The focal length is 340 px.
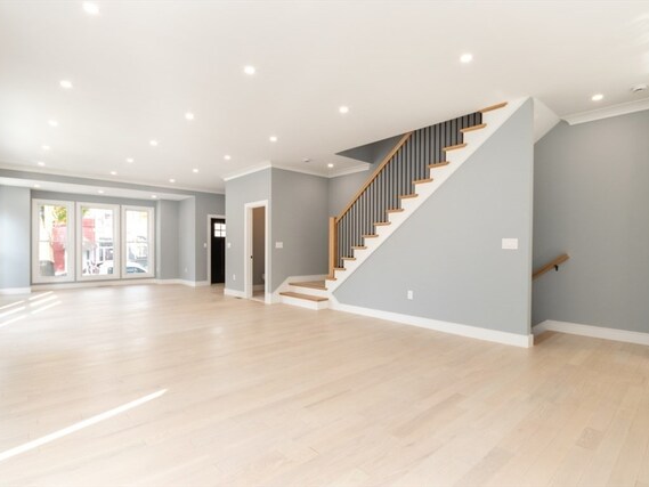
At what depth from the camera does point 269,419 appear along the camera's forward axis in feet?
7.66

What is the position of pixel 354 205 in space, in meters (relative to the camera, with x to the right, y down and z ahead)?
(0.58, -0.74, 6.65)

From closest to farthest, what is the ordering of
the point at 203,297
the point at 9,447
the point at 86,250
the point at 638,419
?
the point at 9,447
the point at 638,419
the point at 203,297
the point at 86,250

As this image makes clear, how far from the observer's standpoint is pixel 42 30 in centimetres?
277

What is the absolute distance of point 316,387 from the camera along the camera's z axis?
9.46 ft

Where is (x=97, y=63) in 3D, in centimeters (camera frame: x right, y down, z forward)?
(-223, -177, 328)

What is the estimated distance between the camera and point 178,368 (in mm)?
3290

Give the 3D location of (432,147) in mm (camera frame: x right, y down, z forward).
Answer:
(1803, -1600, 5674)

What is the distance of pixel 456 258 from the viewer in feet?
15.5

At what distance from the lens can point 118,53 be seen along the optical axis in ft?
10.2

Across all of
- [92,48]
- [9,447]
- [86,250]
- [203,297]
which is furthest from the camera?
[86,250]

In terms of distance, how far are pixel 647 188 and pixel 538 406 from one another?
345 centimetres

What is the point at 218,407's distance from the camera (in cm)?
250

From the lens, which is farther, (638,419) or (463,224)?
(463,224)

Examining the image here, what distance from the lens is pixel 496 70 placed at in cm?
349

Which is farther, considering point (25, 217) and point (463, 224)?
point (25, 217)

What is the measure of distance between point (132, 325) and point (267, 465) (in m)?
4.17

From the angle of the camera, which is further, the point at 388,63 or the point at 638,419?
the point at 388,63

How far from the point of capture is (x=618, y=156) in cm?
442

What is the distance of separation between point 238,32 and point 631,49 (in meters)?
3.50

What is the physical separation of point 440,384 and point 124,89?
4529 mm

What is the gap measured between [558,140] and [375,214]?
294 centimetres

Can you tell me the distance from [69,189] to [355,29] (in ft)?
31.8
